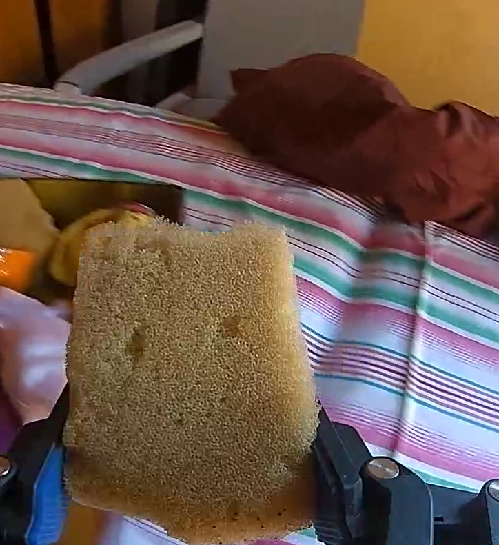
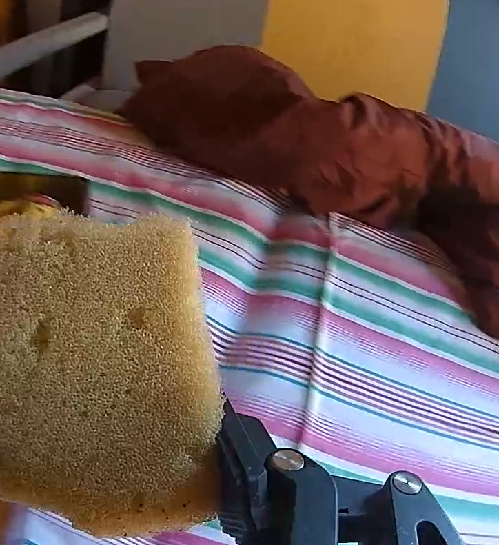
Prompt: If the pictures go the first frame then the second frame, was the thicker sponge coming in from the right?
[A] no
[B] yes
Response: B

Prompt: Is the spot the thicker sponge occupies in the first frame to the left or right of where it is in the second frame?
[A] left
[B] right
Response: B

